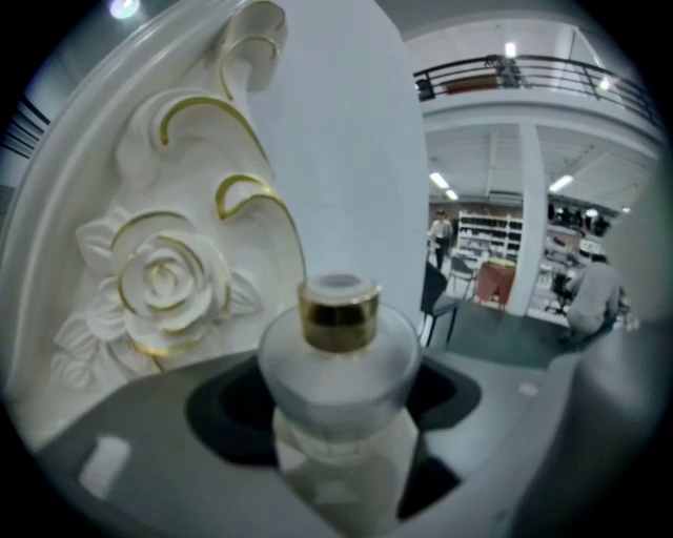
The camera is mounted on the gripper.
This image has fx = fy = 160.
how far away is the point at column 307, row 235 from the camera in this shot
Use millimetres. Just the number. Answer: 184
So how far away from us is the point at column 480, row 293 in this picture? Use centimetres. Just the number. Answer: 189.2
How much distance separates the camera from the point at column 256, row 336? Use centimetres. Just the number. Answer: 9.9
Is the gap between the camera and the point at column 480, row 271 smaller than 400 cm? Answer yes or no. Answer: yes
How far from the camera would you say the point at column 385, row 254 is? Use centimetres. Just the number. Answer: 32.0
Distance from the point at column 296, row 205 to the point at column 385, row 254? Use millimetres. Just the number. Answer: 216
